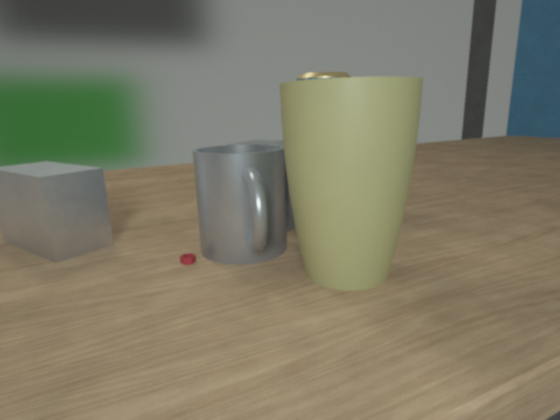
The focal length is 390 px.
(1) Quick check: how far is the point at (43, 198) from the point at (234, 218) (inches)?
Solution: 5 inches
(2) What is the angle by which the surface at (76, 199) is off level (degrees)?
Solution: 90 degrees
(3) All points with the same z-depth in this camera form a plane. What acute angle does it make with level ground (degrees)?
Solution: 75 degrees
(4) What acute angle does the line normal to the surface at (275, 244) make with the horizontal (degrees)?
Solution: 0 degrees
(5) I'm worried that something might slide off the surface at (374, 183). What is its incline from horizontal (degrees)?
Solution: 83 degrees
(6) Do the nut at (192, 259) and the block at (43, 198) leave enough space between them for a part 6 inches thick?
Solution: no
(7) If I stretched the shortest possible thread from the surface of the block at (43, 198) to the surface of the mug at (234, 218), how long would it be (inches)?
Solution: 3 inches
